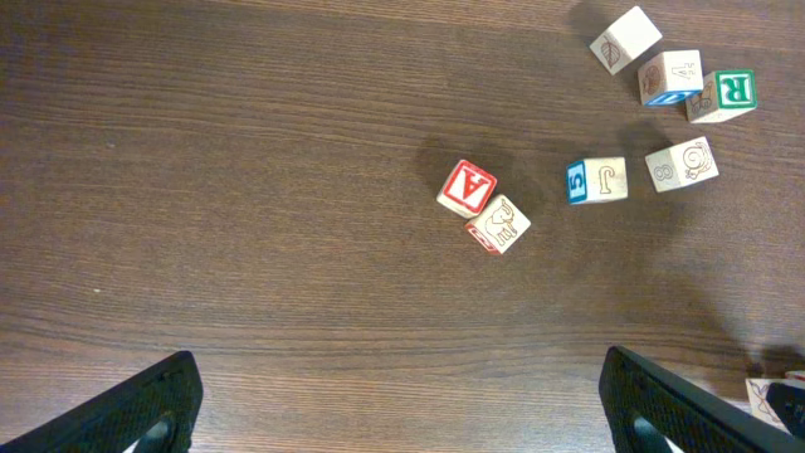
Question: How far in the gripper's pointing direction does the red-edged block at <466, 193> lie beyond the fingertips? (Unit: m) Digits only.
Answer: 0.196

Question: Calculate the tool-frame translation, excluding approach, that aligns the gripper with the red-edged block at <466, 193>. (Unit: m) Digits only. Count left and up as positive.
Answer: -0.044, -0.032

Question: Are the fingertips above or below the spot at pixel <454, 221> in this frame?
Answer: below

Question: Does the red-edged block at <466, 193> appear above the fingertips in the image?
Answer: yes

